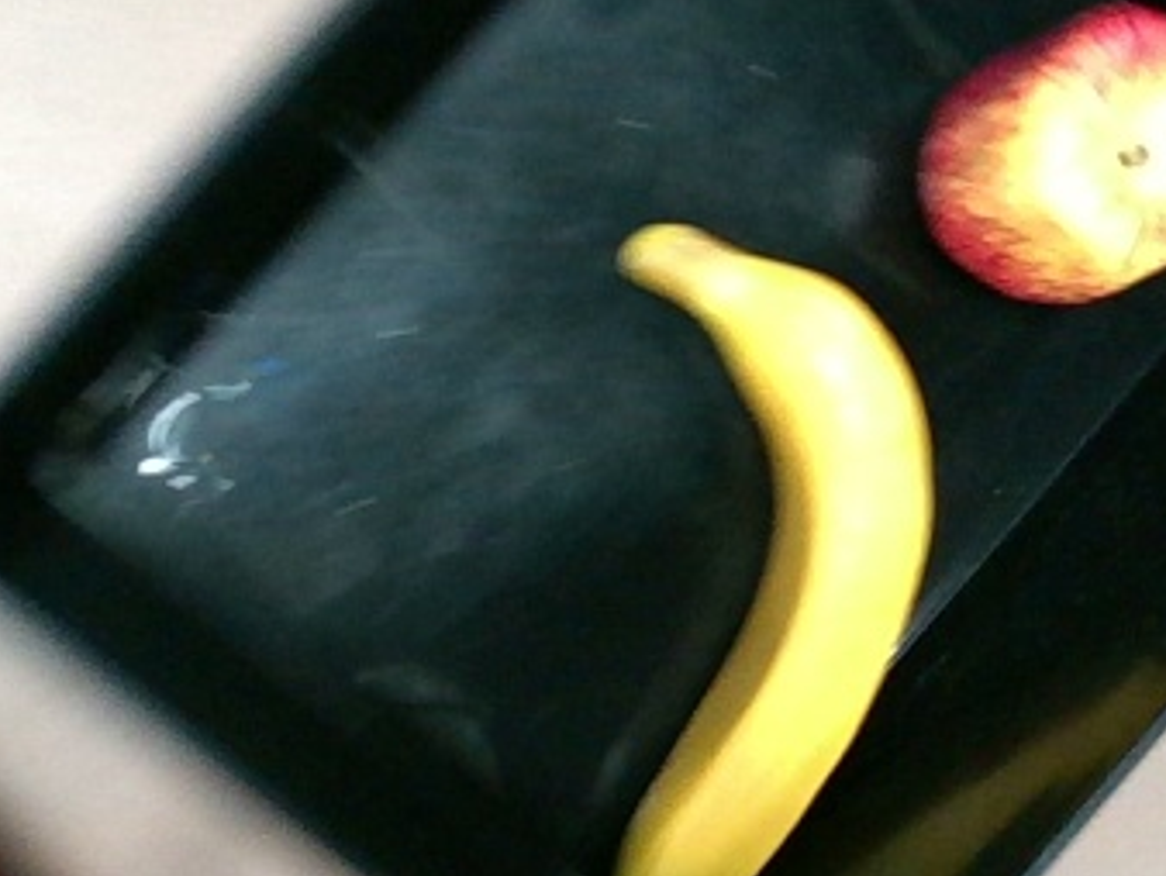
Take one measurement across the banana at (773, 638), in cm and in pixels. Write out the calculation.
Actual size ≈ 15.9 cm
Endpoints: (771, 858), (777, 265)
Size in the image = √((777 - 771)² + (858 - 265)²) = 593 px
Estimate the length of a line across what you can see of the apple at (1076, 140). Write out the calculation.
Actual size ≈ 6.4 cm
Endpoints: (1028, 44), (1145, 278)
Size in the image = √((1145 - 1028)² + (278 - 44)²) = 262 px
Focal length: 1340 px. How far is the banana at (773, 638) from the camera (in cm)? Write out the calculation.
Distance = focal length × actual size / size in the image = 1340 × 15.9 / 593 = 35.9 cm
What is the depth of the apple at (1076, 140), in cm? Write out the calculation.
Distance = focal length × actual size / size in the image = 1340 × 6.4 / 262 = 32.7 cm
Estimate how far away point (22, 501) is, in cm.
32.7
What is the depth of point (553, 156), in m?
0.355
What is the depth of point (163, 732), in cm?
26.1
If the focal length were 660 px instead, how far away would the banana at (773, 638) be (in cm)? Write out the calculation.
Distance = focal length × actual size / size in the image = 660 × 15.9 / 593 = 17.7 cm
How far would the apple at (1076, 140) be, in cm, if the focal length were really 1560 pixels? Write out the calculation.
Distance = focal length × actual size / size in the image = 1560 × 6.4 / 262 = 38.1 cm
